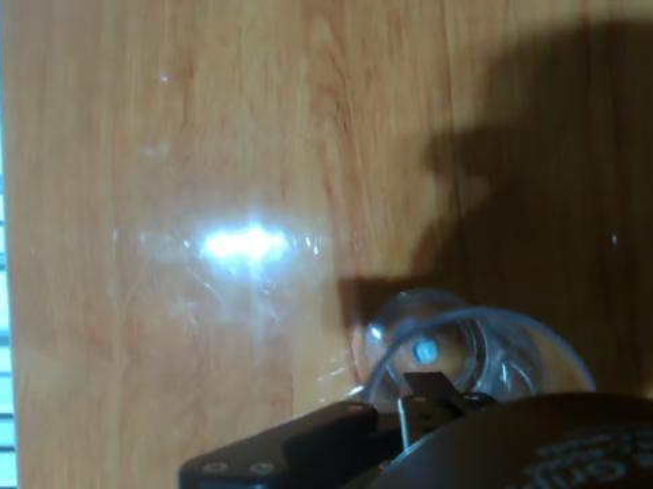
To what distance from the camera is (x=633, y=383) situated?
0.364 metres

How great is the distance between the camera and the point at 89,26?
355mm

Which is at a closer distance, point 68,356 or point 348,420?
point 348,420

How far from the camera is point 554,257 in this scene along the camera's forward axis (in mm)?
361

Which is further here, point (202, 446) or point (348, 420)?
point (202, 446)

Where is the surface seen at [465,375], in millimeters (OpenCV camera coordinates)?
(81, 76, 357)

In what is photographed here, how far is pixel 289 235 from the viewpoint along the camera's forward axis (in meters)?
0.360

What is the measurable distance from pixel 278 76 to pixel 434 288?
0.154m

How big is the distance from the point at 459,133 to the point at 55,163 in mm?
235

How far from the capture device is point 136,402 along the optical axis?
366 mm

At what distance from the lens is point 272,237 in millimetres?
360

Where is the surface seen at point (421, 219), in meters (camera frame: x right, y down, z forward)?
(0.055, -0.015, 0.360)

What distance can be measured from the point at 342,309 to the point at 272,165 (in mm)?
94

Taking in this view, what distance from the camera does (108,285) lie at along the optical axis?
1.188ft

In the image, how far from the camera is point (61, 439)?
36.7 cm

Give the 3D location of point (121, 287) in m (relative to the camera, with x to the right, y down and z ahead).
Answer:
(-0.121, 0.025, 0.362)

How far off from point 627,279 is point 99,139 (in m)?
0.318

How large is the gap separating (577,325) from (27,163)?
33.5 cm

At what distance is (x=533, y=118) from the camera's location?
357mm

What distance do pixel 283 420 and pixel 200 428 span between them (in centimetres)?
5.0

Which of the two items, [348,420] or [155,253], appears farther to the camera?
[155,253]
